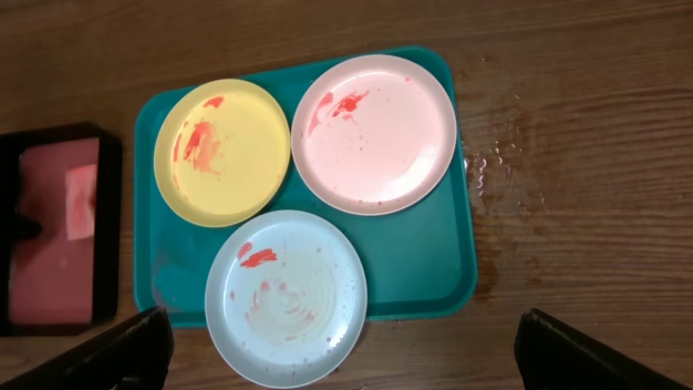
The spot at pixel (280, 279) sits 410 millimetres from the camera.
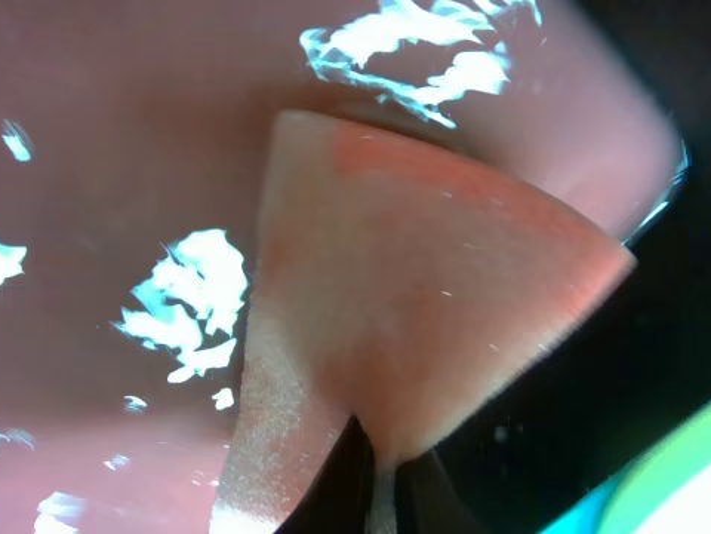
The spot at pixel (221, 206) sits 95 millimetres from the camera.
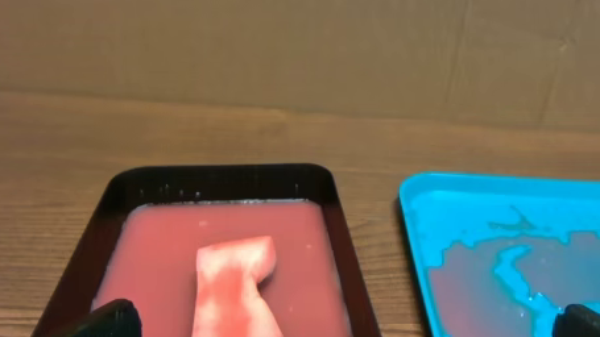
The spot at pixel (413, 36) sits 558 millimetres from the camera.
